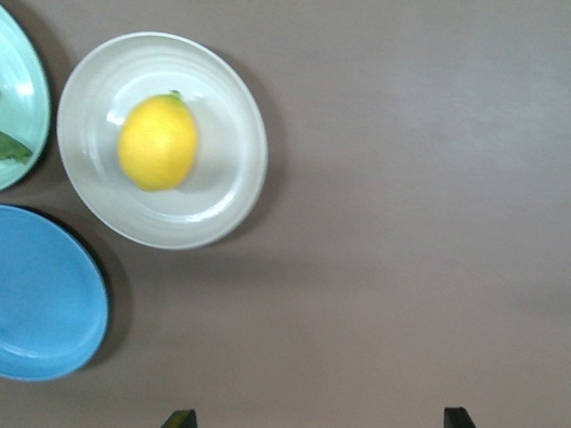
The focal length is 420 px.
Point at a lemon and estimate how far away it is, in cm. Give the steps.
Pixel: (159, 142)
Opposite edges: (149, 97), (166, 189)
Span in pixels = √((166 - 149)² + (189 - 97)²) = 94 px
Physical span ≈ 7.5 cm
Distance = focal length × physical span / span in pixels = 420 × 7.5 / 94 = 33.5 cm
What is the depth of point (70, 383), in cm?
46.8
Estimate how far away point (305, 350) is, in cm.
45.0
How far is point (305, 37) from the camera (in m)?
0.370
